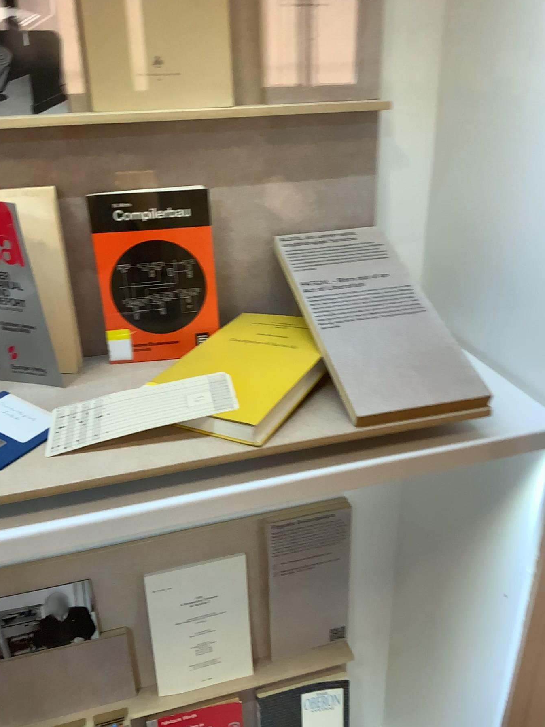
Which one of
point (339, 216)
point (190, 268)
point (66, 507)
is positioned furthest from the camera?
point (339, 216)

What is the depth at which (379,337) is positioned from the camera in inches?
28.2

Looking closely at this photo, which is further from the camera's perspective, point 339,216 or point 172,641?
point 172,641

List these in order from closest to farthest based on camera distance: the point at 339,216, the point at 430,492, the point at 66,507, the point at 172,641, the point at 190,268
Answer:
the point at 66,507
the point at 190,268
the point at 339,216
the point at 430,492
the point at 172,641

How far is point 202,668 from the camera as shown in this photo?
3.73 feet

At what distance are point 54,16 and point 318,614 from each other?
3.34 ft

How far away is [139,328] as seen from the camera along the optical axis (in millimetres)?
800

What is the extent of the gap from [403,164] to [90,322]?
1.56ft

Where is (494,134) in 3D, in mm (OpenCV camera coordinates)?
(263, -271, 765)

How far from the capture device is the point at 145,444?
2.09 ft

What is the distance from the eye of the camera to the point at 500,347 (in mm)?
804

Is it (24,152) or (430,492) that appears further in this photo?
(430,492)

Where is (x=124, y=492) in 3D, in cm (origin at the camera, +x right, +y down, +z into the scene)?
(-14, 12, 62)

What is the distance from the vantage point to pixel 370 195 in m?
0.88

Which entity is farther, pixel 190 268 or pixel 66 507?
pixel 190 268

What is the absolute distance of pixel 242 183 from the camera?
31.0 inches

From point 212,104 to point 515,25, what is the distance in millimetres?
342

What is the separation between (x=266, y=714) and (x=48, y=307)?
88cm

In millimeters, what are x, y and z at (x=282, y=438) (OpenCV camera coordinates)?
(9, 73, 633)

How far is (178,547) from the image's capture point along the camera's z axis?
1.06 m

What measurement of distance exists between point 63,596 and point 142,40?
0.81 m

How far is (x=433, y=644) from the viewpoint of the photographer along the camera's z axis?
1.11 meters

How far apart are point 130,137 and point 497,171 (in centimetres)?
44
